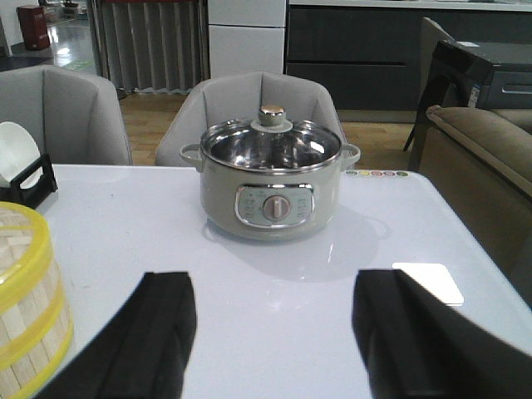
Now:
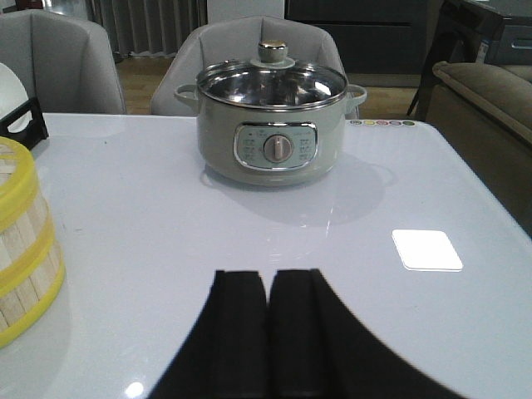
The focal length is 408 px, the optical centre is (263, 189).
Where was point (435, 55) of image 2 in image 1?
[429, 95]
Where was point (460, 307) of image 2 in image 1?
hidden
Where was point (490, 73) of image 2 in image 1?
[482, 118]
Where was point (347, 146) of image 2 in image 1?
[343, 198]
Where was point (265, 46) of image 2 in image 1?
[265, 112]
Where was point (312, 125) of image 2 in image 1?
[309, 185]
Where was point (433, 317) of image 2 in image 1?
hidden
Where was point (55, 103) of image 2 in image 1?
[63, 152]
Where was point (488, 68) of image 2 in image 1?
[480, 113]
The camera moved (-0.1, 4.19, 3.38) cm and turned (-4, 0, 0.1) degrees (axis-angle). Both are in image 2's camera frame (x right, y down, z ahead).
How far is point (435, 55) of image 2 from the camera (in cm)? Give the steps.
Same point in image 1: (429, 95)
Lens distortion: small
Corrected for the turn = (429, 95) rotated by (4, 0, -0.1) degrees = (432, 64)
Disparity in y = 64 − 55 = 9 px, too small to triangulate
Depth ≈ 211.3 cm
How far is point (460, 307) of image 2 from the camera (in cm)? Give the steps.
Same point in image 1: hidden, so can't triangulate
Depth ≈ 45.3 cm
